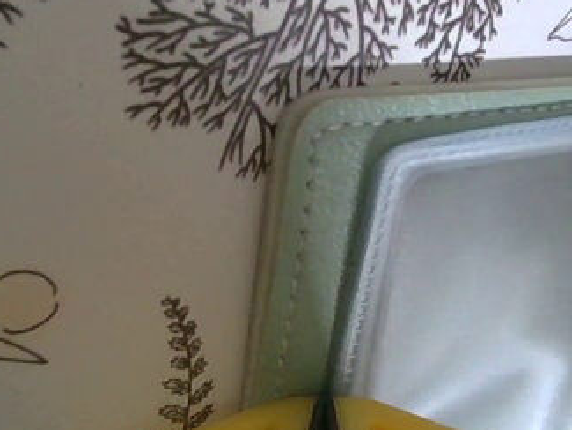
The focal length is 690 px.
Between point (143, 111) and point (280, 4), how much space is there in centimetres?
1.7

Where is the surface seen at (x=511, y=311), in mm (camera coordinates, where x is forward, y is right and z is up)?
(101, 33, -14)

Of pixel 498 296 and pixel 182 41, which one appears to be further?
pixel 498 296

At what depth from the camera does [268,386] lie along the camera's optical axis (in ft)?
0.29

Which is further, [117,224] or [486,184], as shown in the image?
[486,184]

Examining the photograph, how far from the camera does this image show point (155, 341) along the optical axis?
0.255 ft

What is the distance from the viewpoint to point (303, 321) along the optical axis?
8.5cm

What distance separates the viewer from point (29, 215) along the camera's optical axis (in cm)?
6.3

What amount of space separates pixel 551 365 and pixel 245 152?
6.9 centimetres

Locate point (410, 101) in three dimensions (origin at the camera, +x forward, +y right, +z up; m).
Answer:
(0.078, 0.014, 0.013)

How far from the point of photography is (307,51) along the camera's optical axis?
6.9 centimetres

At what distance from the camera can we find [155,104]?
64mm

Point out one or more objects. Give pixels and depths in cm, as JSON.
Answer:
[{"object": "card holder", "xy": [308, 214], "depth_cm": 7.8}, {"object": "table", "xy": [6, 103], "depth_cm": 5.7}]

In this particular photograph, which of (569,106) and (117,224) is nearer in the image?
(117,224)

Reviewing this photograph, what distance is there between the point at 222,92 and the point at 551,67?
49 millimetres

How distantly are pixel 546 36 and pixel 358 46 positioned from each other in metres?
0.03

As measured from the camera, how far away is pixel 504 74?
3.41 inches

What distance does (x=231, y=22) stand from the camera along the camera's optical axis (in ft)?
0.21
